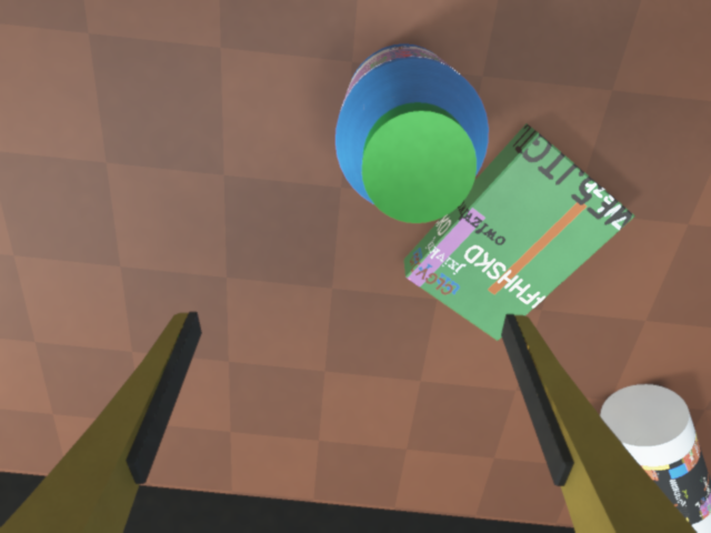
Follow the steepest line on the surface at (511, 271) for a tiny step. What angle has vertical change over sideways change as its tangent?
About 0 degrees.
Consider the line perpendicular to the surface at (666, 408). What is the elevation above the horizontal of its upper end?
About 0 degrees.
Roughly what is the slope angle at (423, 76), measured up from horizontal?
About 61 degrees.
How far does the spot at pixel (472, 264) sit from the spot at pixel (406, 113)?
About 122 mm.
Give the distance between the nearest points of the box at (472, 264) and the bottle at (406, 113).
About 25 mm.
